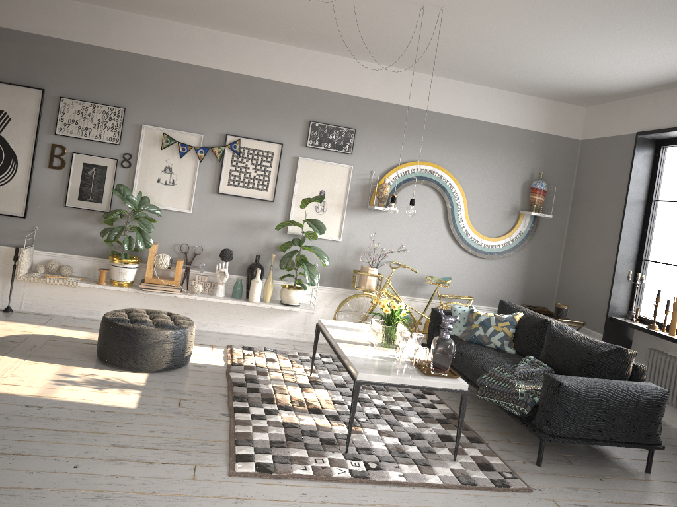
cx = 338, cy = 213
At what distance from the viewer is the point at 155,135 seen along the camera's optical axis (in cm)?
574

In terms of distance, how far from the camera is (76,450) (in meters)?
3.05

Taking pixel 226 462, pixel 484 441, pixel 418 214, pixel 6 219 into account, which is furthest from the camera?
pixel 418 214

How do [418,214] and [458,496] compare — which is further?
[418,214]

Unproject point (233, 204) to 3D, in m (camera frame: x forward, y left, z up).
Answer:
(5.94, 1.06, 0.09)

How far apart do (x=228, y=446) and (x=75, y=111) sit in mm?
3715

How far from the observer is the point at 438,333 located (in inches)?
222

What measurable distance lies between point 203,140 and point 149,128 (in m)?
0.52

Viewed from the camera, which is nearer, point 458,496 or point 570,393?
point 458,496

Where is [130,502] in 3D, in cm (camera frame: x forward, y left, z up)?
(265, 94, -131)

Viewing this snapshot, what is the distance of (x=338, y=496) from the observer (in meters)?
3.00

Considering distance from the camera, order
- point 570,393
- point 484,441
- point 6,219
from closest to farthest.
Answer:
1. point 570,393
2. point 484,441
3. point 6,219

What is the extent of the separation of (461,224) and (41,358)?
166 inches

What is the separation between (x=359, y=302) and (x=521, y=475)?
113 inches

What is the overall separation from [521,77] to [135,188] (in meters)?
3.96

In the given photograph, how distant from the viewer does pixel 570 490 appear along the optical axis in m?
3.50

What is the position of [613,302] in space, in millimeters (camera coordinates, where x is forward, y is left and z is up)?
(5742, -2703, -869)

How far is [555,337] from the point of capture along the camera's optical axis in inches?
185

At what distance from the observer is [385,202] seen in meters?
6.12

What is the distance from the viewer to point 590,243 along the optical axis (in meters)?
6.22

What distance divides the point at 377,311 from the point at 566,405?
2783 mm

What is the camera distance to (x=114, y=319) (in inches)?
176

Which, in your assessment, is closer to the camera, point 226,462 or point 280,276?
point 226,462
